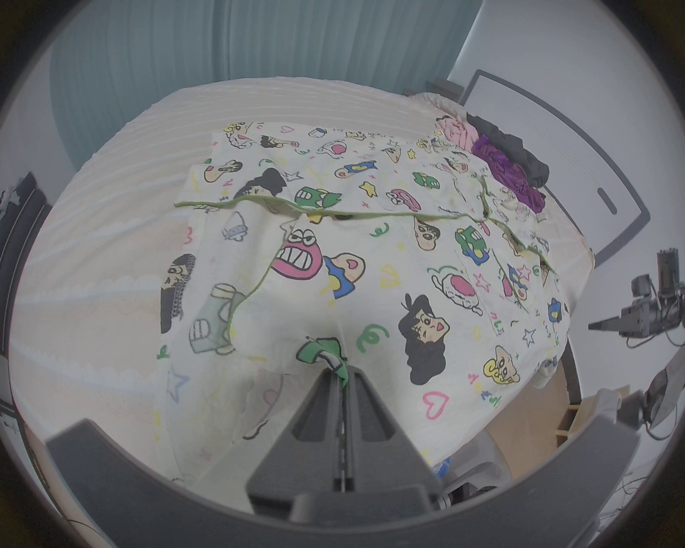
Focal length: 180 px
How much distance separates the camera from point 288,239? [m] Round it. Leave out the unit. 0.14
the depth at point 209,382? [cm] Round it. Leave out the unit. 8
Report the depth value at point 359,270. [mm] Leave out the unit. 141
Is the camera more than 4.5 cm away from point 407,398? yes
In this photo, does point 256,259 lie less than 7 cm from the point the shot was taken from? no
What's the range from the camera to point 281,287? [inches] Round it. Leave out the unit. 5
